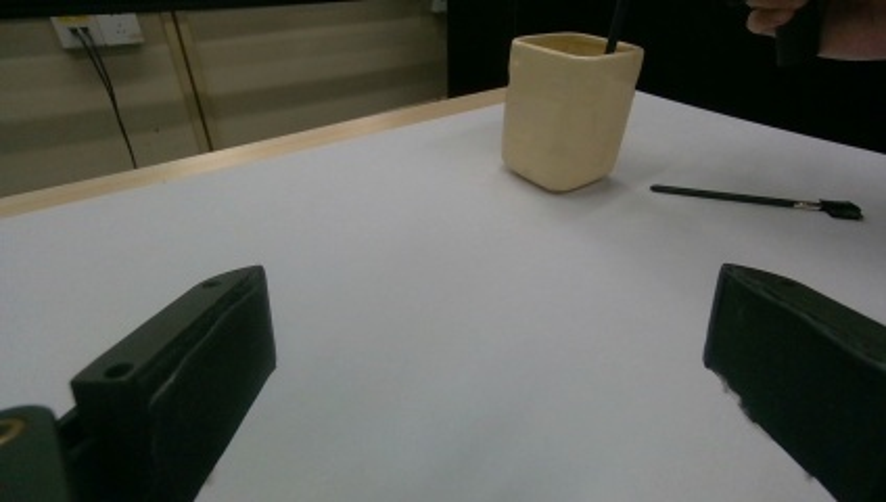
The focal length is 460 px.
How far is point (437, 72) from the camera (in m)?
1.84
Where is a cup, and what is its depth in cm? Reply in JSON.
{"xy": [569, 109], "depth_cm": 33.7}
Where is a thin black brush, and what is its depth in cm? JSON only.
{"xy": [751, 199], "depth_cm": 37.8}
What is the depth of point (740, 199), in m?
0.38
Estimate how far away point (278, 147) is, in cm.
50.0
